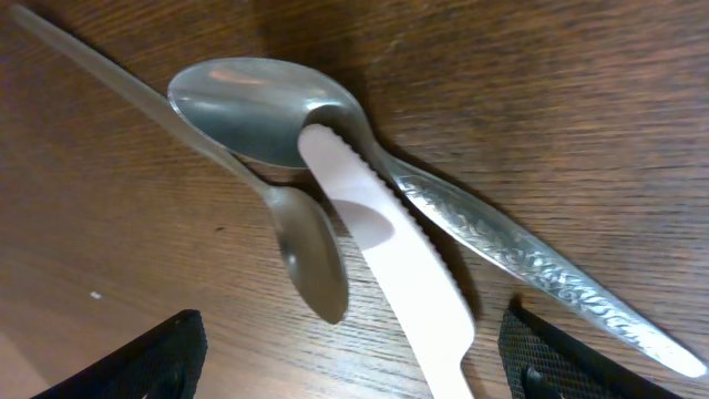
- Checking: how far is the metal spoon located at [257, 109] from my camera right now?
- 84 mm
